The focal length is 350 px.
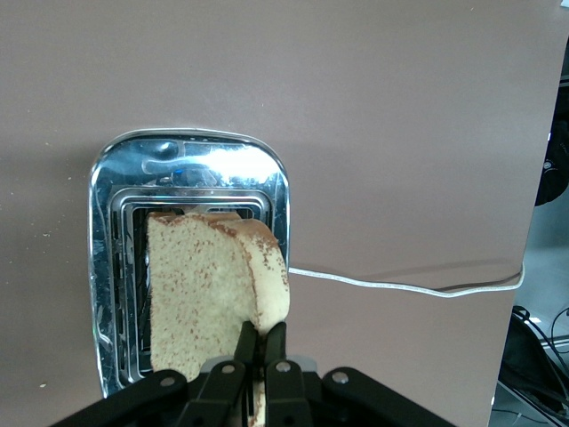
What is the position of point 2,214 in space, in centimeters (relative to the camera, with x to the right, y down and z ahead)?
(-31.6, 0.0, 37.9)

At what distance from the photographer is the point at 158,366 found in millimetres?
230

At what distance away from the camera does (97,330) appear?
0.262m

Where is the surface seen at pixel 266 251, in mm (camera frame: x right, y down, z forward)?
(-9, 16, 156)

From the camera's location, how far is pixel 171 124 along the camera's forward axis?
40.6 cm

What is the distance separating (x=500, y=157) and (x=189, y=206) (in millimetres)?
512

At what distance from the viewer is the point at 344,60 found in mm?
447

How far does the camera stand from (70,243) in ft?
1.325

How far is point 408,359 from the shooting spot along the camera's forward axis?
581 millimetres

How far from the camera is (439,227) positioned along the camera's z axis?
541 mm

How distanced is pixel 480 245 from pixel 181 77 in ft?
1.715

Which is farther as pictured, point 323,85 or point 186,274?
point 323,85

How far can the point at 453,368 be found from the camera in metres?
0.615

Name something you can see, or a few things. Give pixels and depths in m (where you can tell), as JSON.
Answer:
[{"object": "toaster", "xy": [112, 268], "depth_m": 0.250}, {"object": "white cord", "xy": [400, 286]}, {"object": "bread", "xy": [210, 293], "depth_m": 0.182}]

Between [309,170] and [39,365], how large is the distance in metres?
0.419

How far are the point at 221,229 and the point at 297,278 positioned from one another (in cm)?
33.4

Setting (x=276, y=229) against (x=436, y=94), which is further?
(x=436, y=94)

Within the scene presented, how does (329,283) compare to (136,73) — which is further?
(329,283)
